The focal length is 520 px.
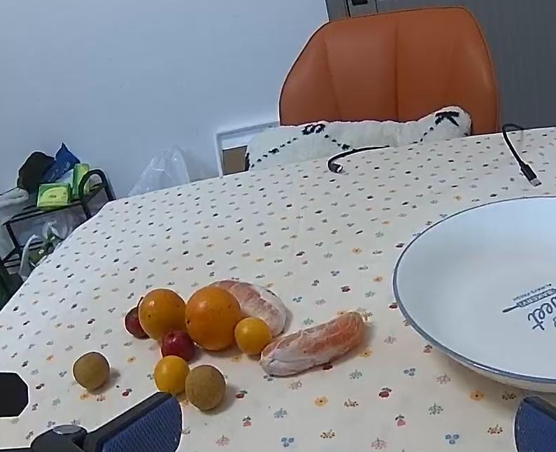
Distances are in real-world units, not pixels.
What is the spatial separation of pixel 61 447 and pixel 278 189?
555 mm

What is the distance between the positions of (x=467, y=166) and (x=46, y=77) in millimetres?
1909

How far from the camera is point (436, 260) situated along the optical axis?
1.142 feet

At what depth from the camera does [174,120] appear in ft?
6.486

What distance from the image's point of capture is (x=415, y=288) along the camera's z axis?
0.318 m

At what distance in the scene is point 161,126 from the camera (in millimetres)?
1991

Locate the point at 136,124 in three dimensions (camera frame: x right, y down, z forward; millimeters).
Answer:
(-564, -406, 1999)

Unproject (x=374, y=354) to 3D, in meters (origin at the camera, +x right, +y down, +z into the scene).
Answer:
(0.060, 0.080, 0.316)

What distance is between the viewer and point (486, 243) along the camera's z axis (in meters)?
0.364

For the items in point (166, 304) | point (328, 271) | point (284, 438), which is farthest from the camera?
point (328, 271)

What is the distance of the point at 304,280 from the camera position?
0.418m

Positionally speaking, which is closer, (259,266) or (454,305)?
(454,305)

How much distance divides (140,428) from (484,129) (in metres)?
0.909

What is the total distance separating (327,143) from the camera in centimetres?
101.8

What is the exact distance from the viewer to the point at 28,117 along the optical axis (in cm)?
204.1

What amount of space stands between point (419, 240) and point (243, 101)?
64.74 inches

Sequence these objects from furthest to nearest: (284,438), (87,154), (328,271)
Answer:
(87,154) > (328,271) > (284,438)

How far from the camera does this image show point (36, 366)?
398 mm

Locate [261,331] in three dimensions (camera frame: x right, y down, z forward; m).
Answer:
(-0.011, 0.069, 0.339)

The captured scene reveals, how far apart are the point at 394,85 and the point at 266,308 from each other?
82.2 centimetres

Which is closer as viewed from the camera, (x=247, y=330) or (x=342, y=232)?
(x=247, y=330)

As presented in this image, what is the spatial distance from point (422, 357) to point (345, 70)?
0.896 m
